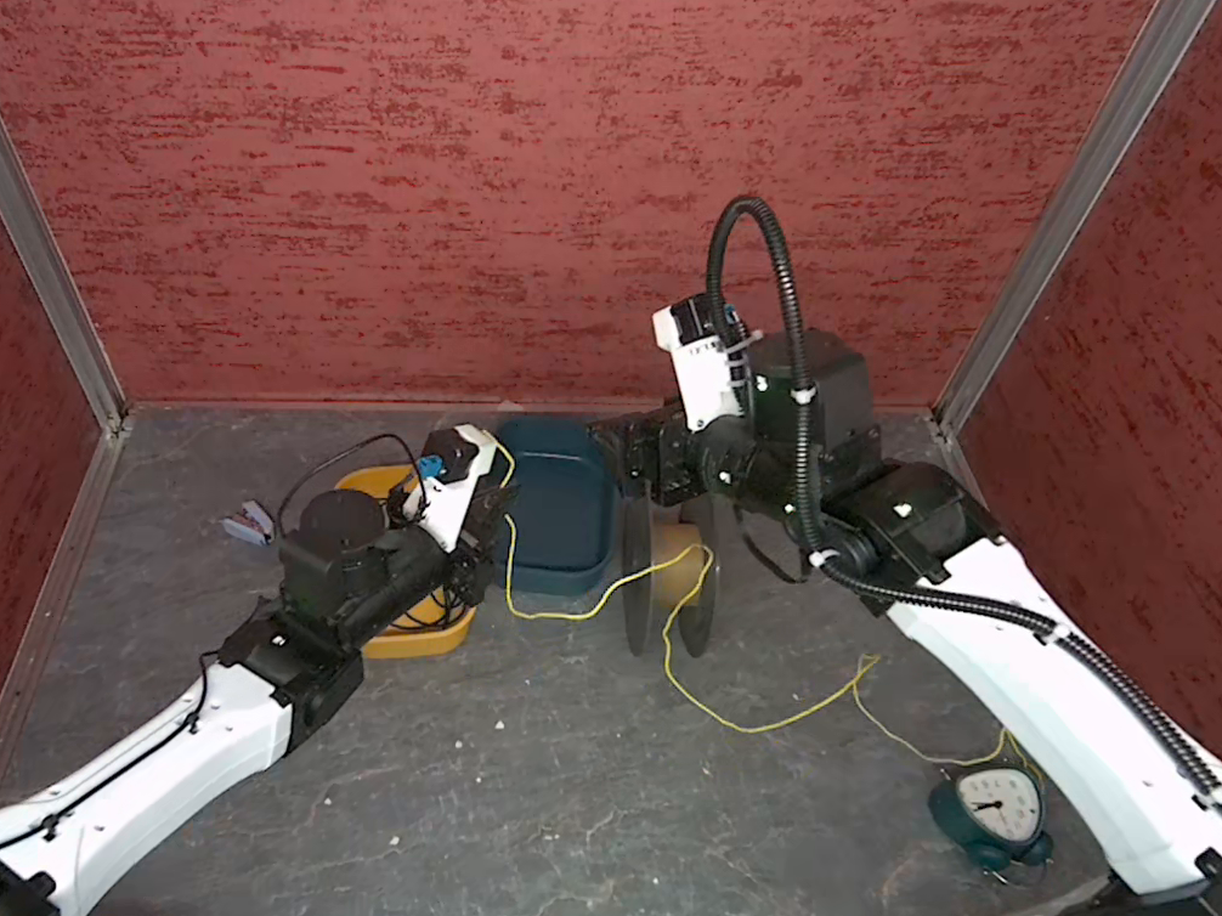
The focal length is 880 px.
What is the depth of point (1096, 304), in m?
0.984
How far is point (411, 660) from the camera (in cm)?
98.6
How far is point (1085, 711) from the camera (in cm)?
44.2
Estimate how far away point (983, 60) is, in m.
0.889
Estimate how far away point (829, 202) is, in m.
1.013
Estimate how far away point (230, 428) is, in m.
1.218
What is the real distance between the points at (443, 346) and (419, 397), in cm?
11.9
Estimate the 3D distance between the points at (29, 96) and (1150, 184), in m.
1.172
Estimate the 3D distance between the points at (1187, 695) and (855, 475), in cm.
59.3
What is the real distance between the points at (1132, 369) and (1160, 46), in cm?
31.4
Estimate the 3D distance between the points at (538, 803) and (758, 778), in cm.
23.1
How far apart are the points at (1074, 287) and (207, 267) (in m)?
1.034
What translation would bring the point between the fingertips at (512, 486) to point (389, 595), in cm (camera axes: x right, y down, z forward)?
-9.3, 8.2, -10.3
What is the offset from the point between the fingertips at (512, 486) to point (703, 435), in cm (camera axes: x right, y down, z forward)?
13.3, -3.5, -13.2
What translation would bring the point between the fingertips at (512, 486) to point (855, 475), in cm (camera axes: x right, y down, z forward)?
20.6, -0.5, -21.8
